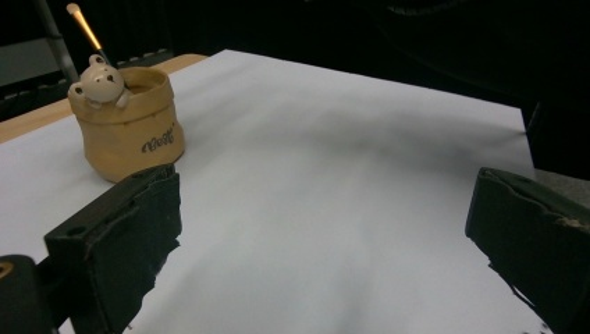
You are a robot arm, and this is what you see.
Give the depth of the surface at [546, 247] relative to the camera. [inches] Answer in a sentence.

Looking through the camera, the surface at [546, 247] is about 2.6 inches away.

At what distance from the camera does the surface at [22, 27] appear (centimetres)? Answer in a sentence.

The surface at [22, 27] lies at roughly 155.3 centimetres from the camera.

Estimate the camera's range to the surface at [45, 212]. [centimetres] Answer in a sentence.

In camera coordinates, the surface at [45, 212] has a depth of 23.9 centimetres.

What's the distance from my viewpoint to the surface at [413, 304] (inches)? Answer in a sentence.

The surface at [413, 304] sits 7.5 inches from the camera.

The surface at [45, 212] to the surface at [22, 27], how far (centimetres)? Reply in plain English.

Straight-line distance, the surface at [45, 212] to the surface at [22, 27]: 193.8 centimetres.

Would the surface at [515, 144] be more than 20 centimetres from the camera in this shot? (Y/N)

Y

